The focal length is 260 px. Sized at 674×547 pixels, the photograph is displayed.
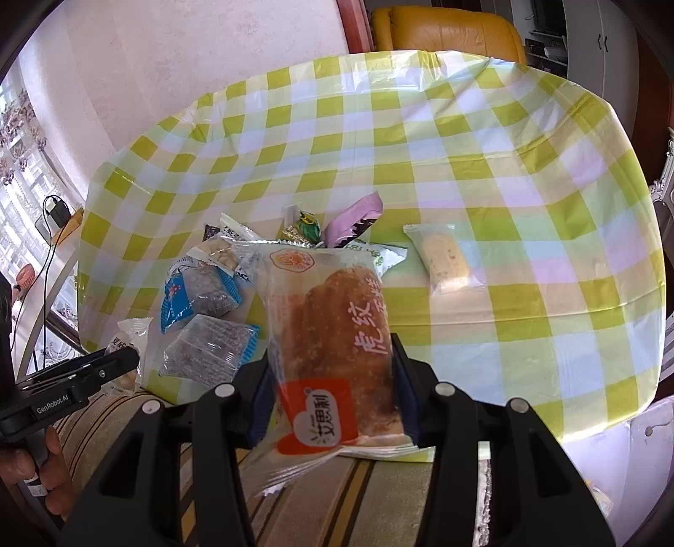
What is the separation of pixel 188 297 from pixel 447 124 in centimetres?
45.8

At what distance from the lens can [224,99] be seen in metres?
0.481

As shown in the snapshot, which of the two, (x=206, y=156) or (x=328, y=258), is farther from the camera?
(x=206, y=156)

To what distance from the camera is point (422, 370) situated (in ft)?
0.288

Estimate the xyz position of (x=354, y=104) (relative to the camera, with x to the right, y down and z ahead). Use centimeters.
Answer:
(3.6, -34.8, 44.0)

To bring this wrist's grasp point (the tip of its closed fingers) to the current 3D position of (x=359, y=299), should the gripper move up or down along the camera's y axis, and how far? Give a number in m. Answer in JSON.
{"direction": "up", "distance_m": 0.027}

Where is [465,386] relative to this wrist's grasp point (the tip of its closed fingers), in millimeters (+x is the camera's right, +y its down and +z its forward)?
(94, 44, 33)

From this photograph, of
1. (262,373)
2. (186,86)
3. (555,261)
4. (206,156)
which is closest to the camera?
(262,373)

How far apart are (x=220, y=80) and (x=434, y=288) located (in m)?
0.886

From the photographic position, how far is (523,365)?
0.156m

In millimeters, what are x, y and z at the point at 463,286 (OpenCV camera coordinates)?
(114, 9, 212)

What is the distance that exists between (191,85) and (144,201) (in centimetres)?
54.7

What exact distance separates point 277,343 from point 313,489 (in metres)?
0.110

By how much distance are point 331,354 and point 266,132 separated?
20.89 inches

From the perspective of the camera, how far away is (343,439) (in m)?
0.074

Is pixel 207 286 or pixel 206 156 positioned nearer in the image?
pixel 207 286

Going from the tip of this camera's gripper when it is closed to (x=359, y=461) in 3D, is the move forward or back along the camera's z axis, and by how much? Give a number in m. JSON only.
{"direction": "forward", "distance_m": 0.020}

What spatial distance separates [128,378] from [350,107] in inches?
21.60

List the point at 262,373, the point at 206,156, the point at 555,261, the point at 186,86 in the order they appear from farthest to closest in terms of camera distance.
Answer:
the point at 186,86, the point at 206,156, the point at 555,261, the point at 262,373

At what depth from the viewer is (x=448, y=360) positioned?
0.585 ft

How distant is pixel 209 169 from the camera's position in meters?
0.477

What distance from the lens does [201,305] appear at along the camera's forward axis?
22.7 cm

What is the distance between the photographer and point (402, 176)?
1.090 feet

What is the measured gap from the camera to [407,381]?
8.3cm

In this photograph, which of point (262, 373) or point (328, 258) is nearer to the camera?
point (262, 373)

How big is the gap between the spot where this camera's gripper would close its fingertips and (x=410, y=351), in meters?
0.086

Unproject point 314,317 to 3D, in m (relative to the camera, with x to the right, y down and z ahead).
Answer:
(-0.008, 0.016, 0.102)
